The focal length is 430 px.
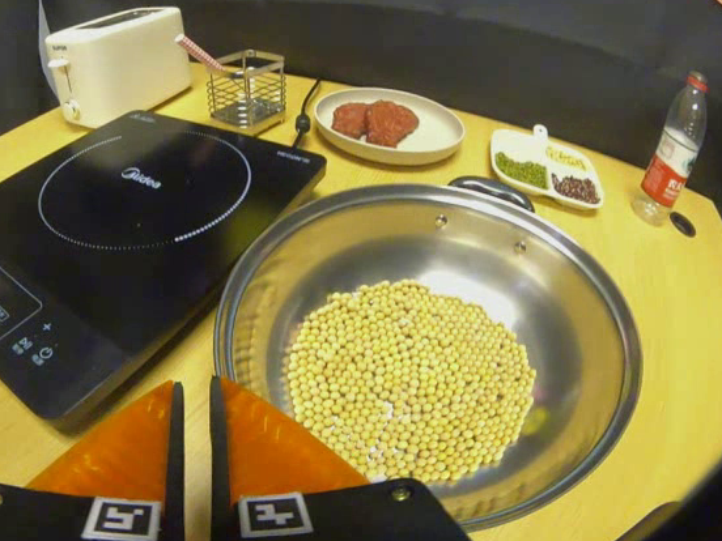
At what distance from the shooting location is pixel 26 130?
1.493 ft

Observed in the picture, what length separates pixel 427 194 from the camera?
336 mm

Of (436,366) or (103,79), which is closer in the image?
(436,366)

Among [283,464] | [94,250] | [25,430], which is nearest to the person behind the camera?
[283,464]

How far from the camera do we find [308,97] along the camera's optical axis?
0.60m

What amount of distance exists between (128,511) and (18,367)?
189 mm

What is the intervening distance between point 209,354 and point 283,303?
0.213ft

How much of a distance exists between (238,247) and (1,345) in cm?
18.1

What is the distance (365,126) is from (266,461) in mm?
510

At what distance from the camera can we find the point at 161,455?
0.09 meters

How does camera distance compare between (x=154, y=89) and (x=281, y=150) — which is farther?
(x=154, y=89)

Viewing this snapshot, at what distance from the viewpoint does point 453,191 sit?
0.34 meters

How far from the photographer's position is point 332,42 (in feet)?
2.04

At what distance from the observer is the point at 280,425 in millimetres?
118

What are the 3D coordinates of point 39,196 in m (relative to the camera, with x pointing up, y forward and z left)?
(0.070, 0.285, 0.277)

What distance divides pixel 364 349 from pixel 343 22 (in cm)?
59.3

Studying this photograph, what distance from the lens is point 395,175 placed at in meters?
0.49

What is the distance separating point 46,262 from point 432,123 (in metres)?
0.54

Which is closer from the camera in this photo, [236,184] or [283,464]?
[283,464]

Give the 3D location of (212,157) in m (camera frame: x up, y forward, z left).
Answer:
(0.123, 0.370, 0.138)

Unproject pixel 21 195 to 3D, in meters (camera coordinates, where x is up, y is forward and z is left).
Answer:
(0.072, 0.281, 0.299)

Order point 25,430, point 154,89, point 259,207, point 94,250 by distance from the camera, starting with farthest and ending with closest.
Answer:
point 154,89, point 259,207, point 94,250, point 25,430

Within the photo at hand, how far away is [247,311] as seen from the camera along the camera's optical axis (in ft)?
0.77
